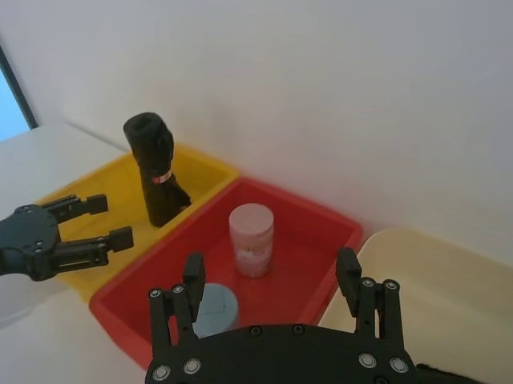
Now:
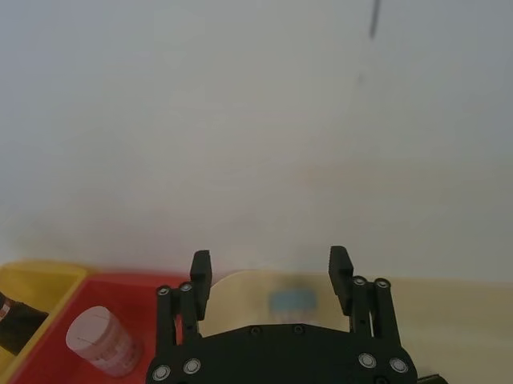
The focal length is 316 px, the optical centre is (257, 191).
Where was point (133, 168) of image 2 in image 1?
[379, 83]
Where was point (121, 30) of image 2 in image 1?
out of view
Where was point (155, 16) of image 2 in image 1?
out of view
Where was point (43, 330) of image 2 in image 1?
[199, 206]
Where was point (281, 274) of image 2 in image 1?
[458, 246]
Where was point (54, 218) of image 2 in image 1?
[239, 111]
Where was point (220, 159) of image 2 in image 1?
[496, 102]
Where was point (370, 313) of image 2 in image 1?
on the gripper
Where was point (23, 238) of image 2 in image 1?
[189, 121]
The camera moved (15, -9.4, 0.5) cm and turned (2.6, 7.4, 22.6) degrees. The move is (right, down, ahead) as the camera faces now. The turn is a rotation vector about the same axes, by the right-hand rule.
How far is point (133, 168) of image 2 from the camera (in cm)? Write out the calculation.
In image 1: (379, 83)
Lens distortion: small
Without the rotation = (379, 83) rotated by (-2.6, -7.4, -22.6) degrees = (289, 73)
Parallax in x = 289 - 133 = 156 px
Pixels from centre = 289 - 257 = 32 px
Depth = (focal length × move right - pixels from centre × move ahead) / parallax = (316 × 15 - 32 × 0.5) / 156 = (4740 - 16) / 156 = 4724 / 156 = 30.3 cm
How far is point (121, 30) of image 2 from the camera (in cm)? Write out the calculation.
In image 1: out of view, so can't triangulate
Estimated depth ≈ 21.6 cm
